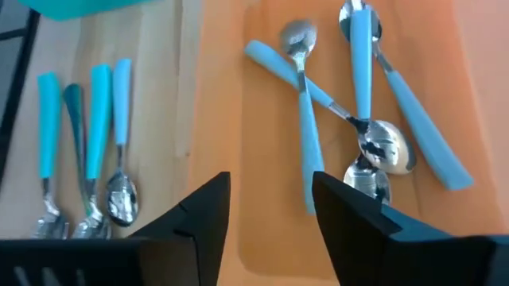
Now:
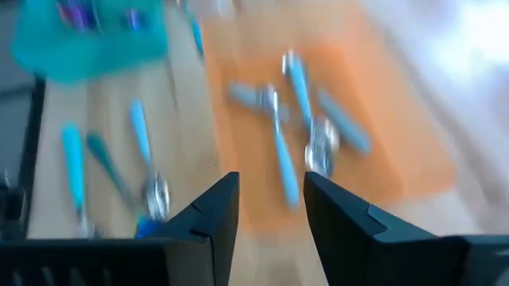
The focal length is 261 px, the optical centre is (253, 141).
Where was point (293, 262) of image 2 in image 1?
out of view
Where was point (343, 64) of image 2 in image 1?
[449, 16]
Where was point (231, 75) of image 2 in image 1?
[258, 22]
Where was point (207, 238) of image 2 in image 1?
on the gripper
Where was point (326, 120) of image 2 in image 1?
[395, 115]
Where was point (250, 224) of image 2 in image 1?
[240, 257]
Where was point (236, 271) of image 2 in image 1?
out of view
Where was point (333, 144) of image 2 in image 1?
[399, 160]
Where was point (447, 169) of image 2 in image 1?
out of view
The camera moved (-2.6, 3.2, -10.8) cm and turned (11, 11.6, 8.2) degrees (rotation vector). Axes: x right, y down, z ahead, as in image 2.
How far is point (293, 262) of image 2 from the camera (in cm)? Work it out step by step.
Match in image 1: out of view, so can't triangulate
Depth by eye ≈ 24.6 cm
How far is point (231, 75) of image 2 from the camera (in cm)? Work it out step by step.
Match in image 1: (258, 22)
Lens distortion: small
Corrected for the turn = (258, 22) rotated by (-11, -11.6, -8.2) degrees = (193, 81)
Shift in x = 193 − 231 = -38 px
Pixels from centre = 193 − 253 = -60 px
Depth = (focal length × move right − pixels from centre × move ahead) / shift = (261 × (-2.6) − (-60) × (-10.8)) / (-38) = (-678.6 − 648) / (-38) = -1326.6 / (-38) = 34.9 cm
